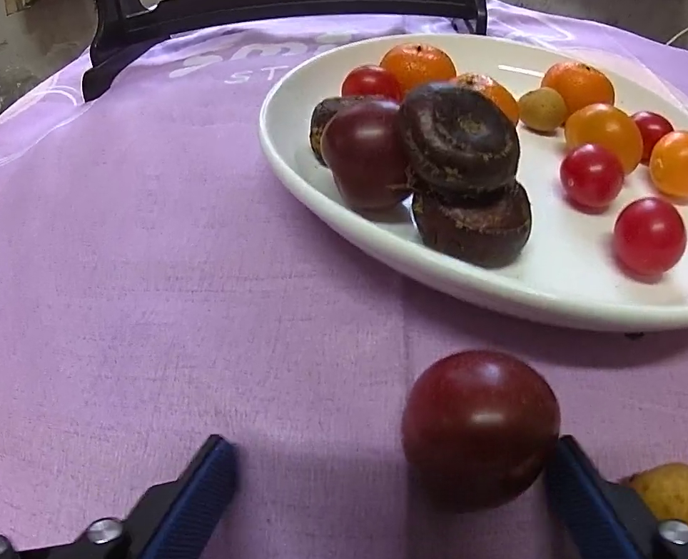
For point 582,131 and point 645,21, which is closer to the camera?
point 582,131

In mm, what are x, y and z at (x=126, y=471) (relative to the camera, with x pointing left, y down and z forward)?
(67, 55, 112)

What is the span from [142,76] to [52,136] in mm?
106

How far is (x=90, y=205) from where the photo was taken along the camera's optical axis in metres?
0.201

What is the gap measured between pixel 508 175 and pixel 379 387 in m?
0.077

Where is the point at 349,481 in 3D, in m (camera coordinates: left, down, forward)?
(-0.001, 0.054, 0.108)

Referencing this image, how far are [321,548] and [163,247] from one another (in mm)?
133

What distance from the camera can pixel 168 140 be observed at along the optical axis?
235 millimetres

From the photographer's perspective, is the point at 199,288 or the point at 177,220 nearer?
the point at 199,288

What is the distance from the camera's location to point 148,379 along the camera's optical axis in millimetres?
133

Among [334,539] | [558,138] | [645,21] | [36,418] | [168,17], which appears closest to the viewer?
[334,539]

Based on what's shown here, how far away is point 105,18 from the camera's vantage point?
0.323 metres

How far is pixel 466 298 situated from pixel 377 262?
49 millimetres

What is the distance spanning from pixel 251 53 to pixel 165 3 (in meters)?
0.131

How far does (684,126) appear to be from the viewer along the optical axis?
7.90 inches

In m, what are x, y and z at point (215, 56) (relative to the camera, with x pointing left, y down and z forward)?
(0.113, -0.192, 0.332)

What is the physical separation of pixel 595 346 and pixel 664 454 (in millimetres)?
45

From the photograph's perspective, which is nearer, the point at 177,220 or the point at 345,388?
the point at 345,388

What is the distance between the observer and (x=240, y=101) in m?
0.259

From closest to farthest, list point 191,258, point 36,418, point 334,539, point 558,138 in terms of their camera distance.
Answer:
point 334,539 → point 36,418 → point 191,258 → point 558,138

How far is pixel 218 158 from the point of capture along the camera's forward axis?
0.217m

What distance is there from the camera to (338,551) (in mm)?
96

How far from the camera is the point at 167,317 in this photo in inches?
5.90
